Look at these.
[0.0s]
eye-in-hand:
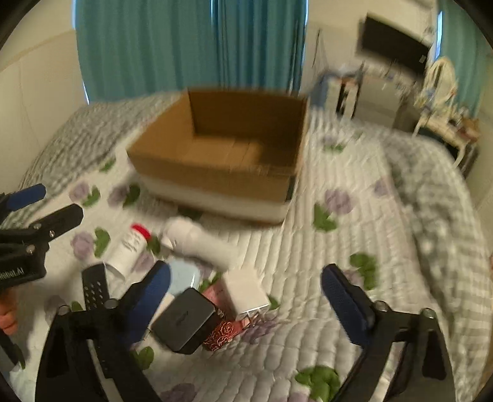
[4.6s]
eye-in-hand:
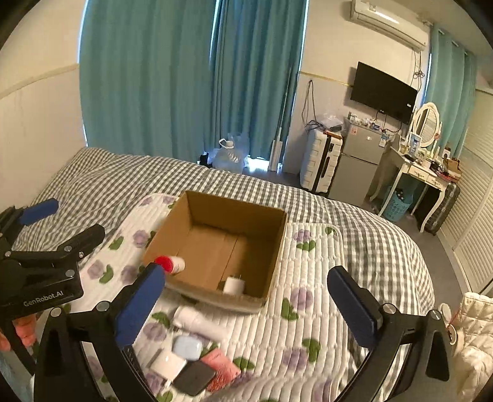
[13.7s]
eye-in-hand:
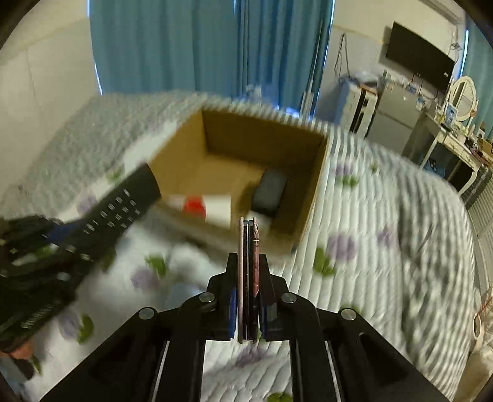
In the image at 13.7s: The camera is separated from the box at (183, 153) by 0.32 m.
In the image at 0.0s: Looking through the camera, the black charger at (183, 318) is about 0.15 m away.
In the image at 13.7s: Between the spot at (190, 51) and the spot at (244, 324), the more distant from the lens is the spot at (190, 51).
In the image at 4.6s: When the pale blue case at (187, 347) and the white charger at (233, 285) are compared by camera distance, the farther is the white charger.
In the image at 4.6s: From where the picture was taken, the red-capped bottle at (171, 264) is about 0.32 m away.
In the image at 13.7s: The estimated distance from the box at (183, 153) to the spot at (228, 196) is 0.11 m.
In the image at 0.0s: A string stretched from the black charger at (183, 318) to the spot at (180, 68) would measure 1.72 m.
